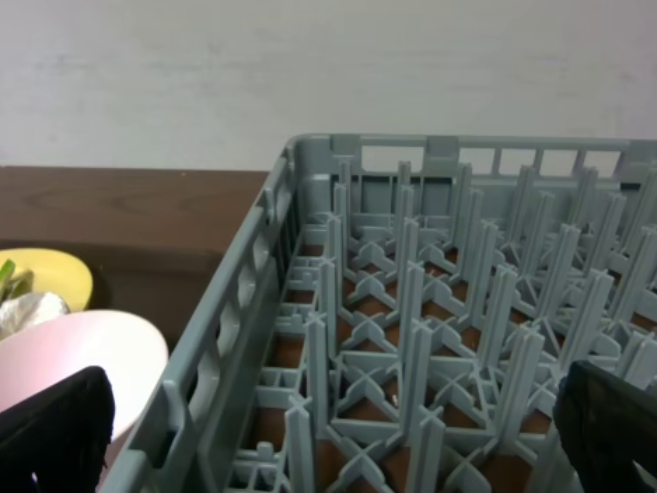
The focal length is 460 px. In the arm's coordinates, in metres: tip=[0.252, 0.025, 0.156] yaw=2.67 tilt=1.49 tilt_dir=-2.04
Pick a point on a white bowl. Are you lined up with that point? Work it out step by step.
White bowl: pixel (44, 374)
Going straight down, the gripper lands: below the picture
Error right in the picture ≈ -0.184 m
Error up in the picture ≈ 0.138 m
Picture right, in the arm's axes = (cos(yaw), sin(yaw)) = (cos(2.67), sin(2.67)) = (-0.891, 0.454)
Picture up, in the arm's axes = (-sin(yaw), cos(yaw)) = (-0.454, -0.891)
Move = error right × picture right + error up × picture up = -0.184 × (-0.891, 0.454) + 0.138 × (-0.454, -0.891) = (0.101, -0.206) m
Goal = tip + move = (0.252, 0.025) + (0.101, -0.206) = (0.353, -0.181) m
Distance to move = √(0.101² + (-0.206)²) = 0.229 m
Lined up (within 0.02 m)? 0.229 ≥ 0.02, so no
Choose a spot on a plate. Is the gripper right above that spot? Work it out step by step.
Plate: pixel (7, 364)
Going straight down, the gripper lands: below the picture
Error right in the picture ≈ -0.198 m
Error up in the picture ≈ 0.133 m
Picture right, in the arm's axes = (cos(yaw), sin(yaw)) = (cos(2.67), sin(2.67)) = (-0.891, 0.454)
Picture up, in the arm's axes = (-sin(yaw), cos(yaw)) = (-0.454, -0.891)
Move = error right × picture right + error up × picture up = -0.198 × (-0.891, 0.454) + 0.133 × (-0.454, -0.891) = (0.116, -0.208) m
Goal = tip + move = (0.252, 0.025) + (0.116, -0.208) = (0.368, -0.183) m
Distance to move = √(0.116² + (-0.208)²) = 0.238 m
Lined up (within 0.02 m)? 0.238 ≥ 0.02, so no
